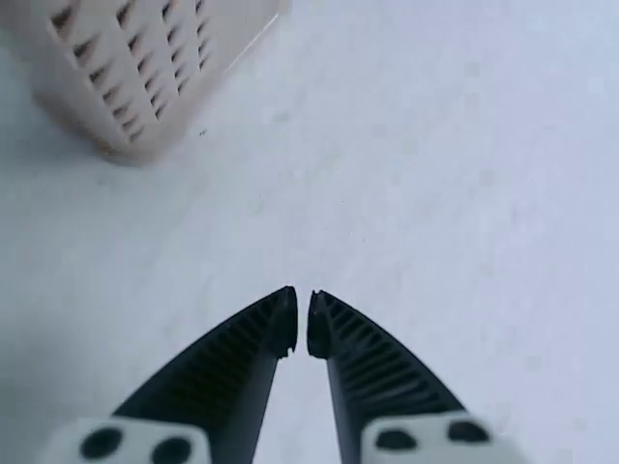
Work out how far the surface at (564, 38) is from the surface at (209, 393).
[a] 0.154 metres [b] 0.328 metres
b

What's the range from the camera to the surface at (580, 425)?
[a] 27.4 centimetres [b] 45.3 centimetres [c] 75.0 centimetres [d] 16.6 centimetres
a

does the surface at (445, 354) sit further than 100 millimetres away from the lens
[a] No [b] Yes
b

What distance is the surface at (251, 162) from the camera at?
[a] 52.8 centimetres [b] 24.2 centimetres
b

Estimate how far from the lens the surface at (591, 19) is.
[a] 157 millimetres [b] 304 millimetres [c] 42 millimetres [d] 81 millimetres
b

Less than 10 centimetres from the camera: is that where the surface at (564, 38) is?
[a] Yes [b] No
b

